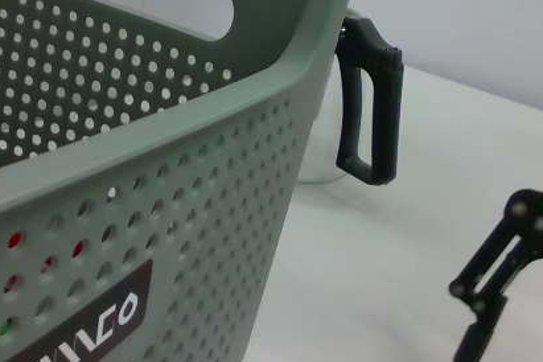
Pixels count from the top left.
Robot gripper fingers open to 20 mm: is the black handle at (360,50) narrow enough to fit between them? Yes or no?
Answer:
no
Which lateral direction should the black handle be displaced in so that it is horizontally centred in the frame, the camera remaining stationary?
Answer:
left
